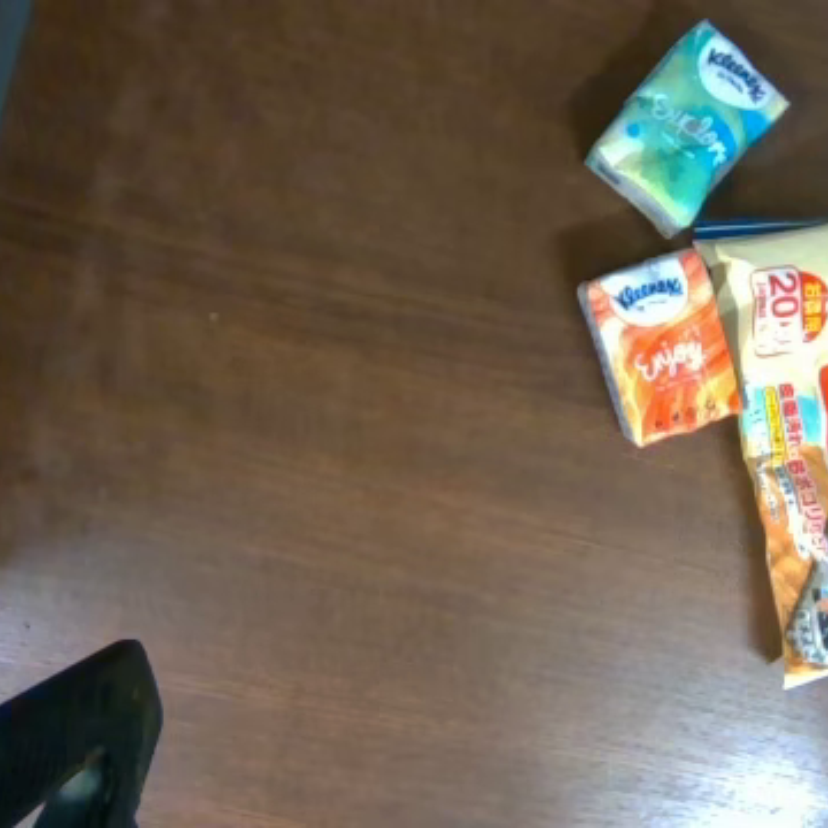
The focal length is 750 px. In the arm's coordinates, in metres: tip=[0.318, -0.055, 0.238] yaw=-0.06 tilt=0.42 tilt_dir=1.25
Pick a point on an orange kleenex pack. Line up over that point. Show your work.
Orange kleenex pack: at (652, 313)
Where the gripper would land: (465, 459)
Gap right in the image ≈ 0.077 m
Gap up in the image ≈ 0.065 m
Image right, in the arm's axes = (cos(yaw), sin(yaw)) = (cos(-0.06), sin(-0.06)) = (0.998, -0.060)
Image up, in the arm's axes = (-sin(yaw), cos(yaw)) = (0.060, 0.998)
Move = gap right × image right + gap up × image up = 0.077 × (0.998, -0.060) + 0.065 × (0.060, 0.998) = (0.081, 0.060) m
Goal = tip + move = (0.318, -0.055) + (0.081, 0.060) = (0.399, 0.005) m
Length of the move = √(0.081² + 0.060²) = 0.101 m
Lined up to begin with (within 0.02 m)? 0.101 ≥ 0.02, so no
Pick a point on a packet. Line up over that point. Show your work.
Packet: at (702, 106)
Where the gripper would land: (465, 459)
Gap right in the image ≈ 0.098 m
Gap up in the image ≈ 0.152 m
Image right, in the arm's axes = (cos(yaw), sin(yaw)) = (cos(-0.06), sin(-0.06)) = (0.998, -0.060)
Image up, in the arm's axes = (-sin(yaw), cos(yaw)) = (0.060, 0.998)
Move = gap right × image right + gap up × image up = 0.098 × (0.998, -0.060) + 0.152 × (0.060, 0.998) = (0.107, 0.146) m
Goal = tip + move = (0.318, -0.055) + (0.107, 0.146) = (0.425, 0.091) m
Length of the move = √(0.107² + 0.146²) = 0.181 m
Lined up to begin with (within 0.02 m)? 0.181 ≥ 0.02, so no
